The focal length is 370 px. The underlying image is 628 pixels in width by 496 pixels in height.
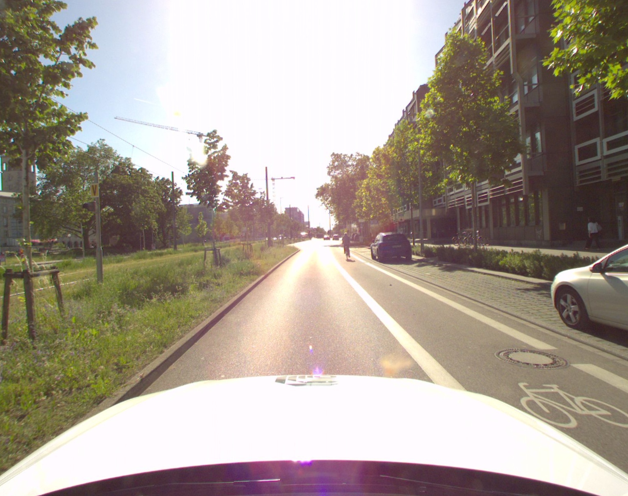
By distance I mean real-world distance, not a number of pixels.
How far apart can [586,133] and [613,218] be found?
495 cm

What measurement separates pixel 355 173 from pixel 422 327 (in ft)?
210

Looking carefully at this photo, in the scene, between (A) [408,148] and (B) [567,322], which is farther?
(A) [408,148]

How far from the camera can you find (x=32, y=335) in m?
5.31

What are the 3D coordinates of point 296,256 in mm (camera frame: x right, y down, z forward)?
(-1612, 708, 31790)

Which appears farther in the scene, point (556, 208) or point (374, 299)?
point (556, 208)

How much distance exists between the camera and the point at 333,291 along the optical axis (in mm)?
10722

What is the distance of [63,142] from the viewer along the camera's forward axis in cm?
536

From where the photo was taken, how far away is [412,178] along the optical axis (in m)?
24.3

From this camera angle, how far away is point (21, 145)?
5.80 m

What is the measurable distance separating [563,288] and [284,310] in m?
5.11

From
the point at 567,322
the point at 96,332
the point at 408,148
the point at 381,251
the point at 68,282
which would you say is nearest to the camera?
the point at 96,332

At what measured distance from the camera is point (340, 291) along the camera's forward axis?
10850 mm

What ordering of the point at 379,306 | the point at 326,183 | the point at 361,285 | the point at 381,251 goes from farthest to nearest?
the point at 326,183, the point at 381,251, the point at 361,285, the point at 379,306

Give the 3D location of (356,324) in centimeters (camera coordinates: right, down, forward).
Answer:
(72, 131, 664)

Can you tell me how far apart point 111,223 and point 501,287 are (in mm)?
73523

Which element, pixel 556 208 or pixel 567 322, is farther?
pixel 556 208

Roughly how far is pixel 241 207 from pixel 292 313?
19.6m

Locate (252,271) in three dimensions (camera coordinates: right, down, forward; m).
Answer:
(-2.48, 0.91, 14.79)

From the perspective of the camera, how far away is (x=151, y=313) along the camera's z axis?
690 centimetres

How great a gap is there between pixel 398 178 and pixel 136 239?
53661 millimetres

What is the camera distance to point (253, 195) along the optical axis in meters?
26.1

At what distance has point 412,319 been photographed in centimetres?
713
